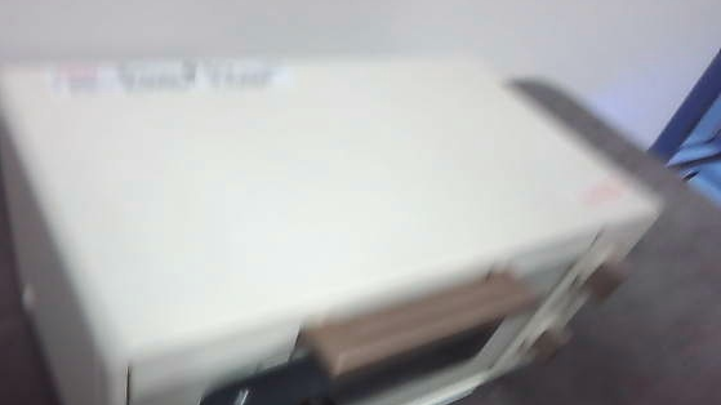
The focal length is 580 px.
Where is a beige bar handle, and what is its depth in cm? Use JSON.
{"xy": [350, 345], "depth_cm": 24.7}
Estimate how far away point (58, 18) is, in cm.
56.6
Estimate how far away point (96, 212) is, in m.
0.246
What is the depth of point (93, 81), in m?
0.310
